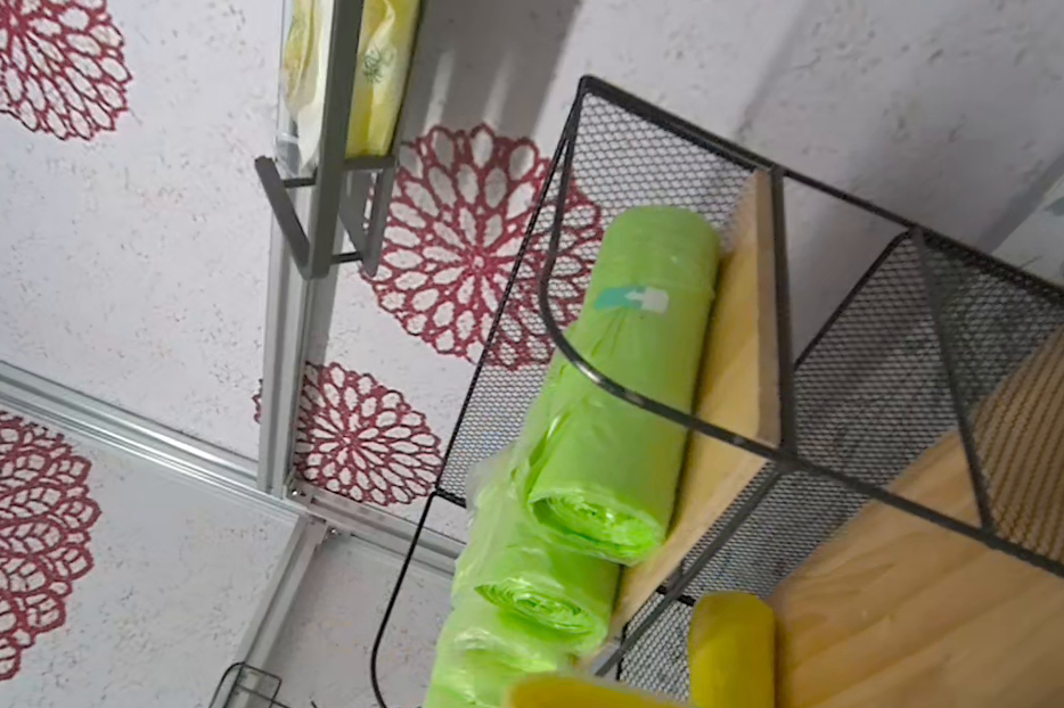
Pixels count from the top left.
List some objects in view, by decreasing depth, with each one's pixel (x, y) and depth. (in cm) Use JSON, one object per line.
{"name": "green plastic bag roll", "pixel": [476, 625], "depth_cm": 34.3}
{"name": "green plastic bag roll", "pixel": [507, 561], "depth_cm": 30.4}
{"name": "green plastic bag roll", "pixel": [605, 469], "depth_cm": 26.1}

